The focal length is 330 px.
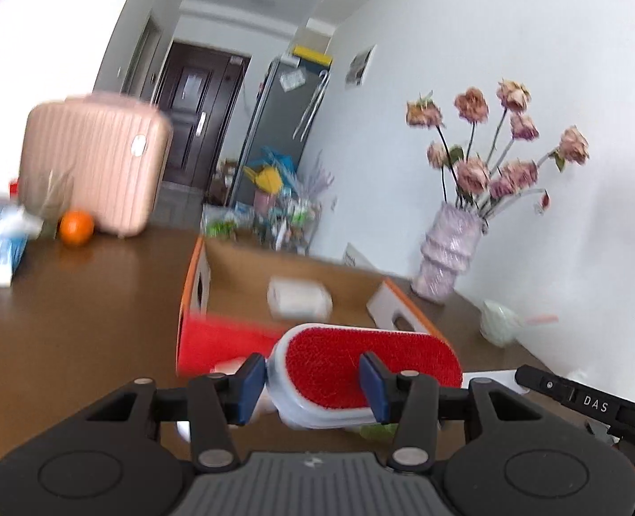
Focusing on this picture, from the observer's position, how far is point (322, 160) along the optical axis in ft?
8.34

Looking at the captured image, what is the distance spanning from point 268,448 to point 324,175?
2.29 m

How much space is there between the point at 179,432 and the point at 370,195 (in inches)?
62.62

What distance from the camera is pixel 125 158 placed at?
496mm

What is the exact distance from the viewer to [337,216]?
203.4cm

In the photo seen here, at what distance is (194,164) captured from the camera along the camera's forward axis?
4.40 meters

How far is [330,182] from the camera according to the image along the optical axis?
227.0 cm

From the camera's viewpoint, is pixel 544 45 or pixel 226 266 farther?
pixel 544 45

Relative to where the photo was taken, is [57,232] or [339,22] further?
[339,22]

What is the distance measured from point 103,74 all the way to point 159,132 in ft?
8.24

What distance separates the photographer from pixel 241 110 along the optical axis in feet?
14.04

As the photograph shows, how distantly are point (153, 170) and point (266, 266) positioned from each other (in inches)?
10.69

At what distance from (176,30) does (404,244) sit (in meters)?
4.49

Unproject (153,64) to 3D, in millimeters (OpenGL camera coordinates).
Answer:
(-2073, 2511, -3374)

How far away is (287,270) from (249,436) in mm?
307

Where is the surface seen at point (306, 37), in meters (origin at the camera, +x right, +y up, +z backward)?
(-0.122, 2.510, -3.191)

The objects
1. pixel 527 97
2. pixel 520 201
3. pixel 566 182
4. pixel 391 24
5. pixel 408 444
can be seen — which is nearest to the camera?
pixel 408 444

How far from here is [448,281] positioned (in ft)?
2.55

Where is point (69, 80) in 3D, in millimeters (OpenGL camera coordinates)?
(-1943, 1446, -1806)

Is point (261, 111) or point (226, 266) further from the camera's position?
point (261, 111)

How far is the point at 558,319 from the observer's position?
62.9 cm

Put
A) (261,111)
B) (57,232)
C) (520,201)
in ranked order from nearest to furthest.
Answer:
(57,232) → (520,201) → (261,111)

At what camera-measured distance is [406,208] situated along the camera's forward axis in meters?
1.38
